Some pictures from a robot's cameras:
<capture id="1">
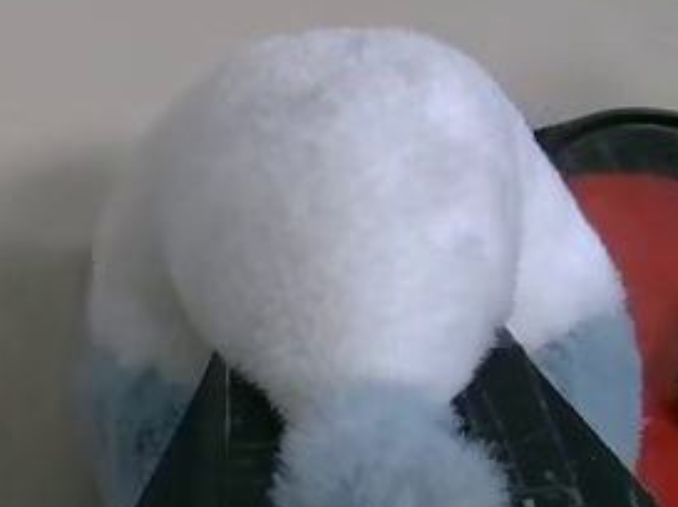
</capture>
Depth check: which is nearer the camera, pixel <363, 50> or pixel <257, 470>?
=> Should be pixel <257, 470>.
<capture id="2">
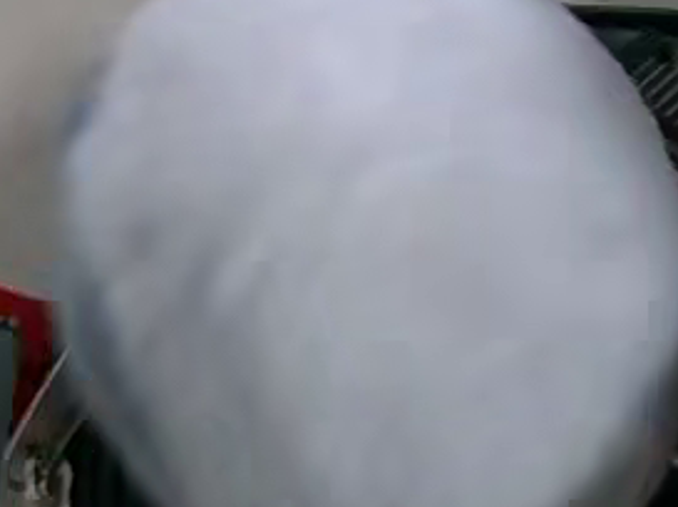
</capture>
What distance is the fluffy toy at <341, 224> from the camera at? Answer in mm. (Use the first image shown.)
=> Estimated at 73 millimetres.
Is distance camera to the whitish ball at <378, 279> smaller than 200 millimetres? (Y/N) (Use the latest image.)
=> Y.
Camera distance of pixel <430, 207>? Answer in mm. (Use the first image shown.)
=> About 75 millimetres from the camera.
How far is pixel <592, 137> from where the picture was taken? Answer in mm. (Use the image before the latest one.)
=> 207 millimetres.
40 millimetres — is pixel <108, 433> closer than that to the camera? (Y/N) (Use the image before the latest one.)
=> N.
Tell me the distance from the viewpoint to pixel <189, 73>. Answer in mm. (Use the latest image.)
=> The camera is 98 millimetres from pixel <189, 73>.
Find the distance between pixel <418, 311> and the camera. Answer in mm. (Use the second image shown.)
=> That's 85 millimetres.
